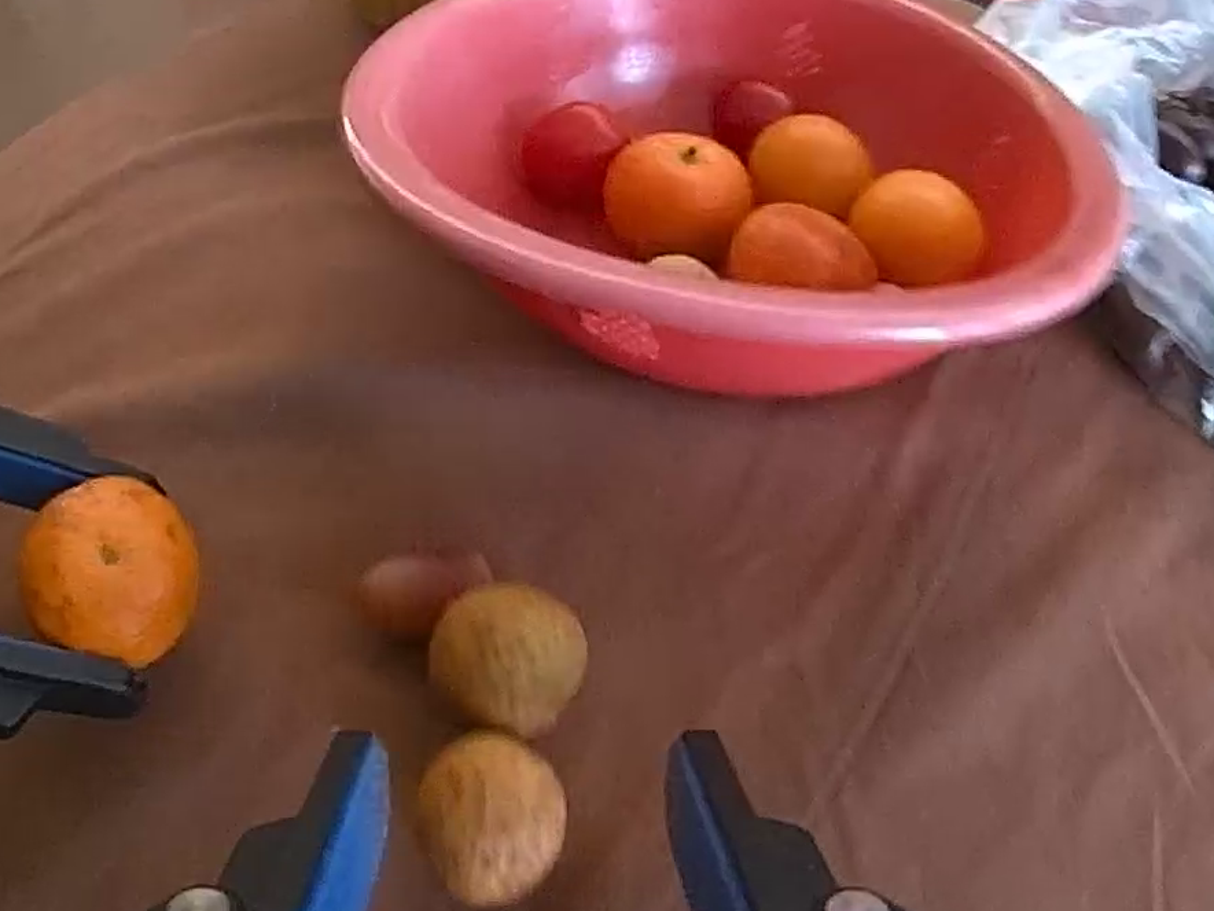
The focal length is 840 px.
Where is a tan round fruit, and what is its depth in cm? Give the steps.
Position in the image: (486, 804)
Opposite edges: (425, 851), (560, 783)
Size in the image = sqrt((560 - 425)^2 + (851 - 783)^2) = 151 px
Real size ≈ 2.4 cm
Depth = focal length * real size / size in the image = 840 * 2.4 / 151 = 13.4 cm
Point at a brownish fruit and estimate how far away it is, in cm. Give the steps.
Position in the image: (409, 587)
Opposite edges: (374, 624), (456, 551)
Size in the image = sqrt((456 - 374)^2 + (624 - 551)^2) = 110 px
Real size ≈ 2.1 cm
Depth = focal length * real size / size in the image = 840 * 2.1 / 110 = 16.0 cm
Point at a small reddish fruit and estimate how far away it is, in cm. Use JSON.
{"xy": [570, 147], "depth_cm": 21.9}
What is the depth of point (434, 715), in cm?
15.5
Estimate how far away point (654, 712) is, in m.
0.153
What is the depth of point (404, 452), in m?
0.190
